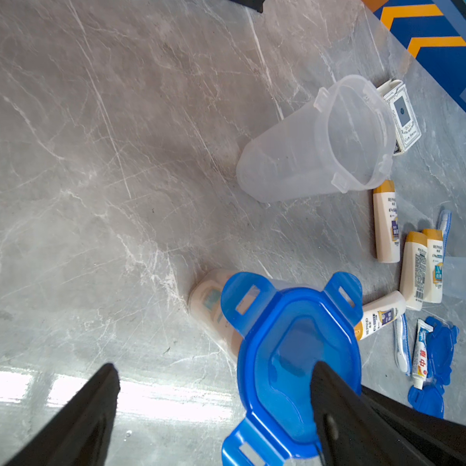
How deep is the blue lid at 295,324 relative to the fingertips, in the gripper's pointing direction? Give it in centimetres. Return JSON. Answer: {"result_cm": 5.4}
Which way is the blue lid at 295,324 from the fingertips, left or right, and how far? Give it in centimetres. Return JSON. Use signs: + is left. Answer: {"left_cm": -4.8}
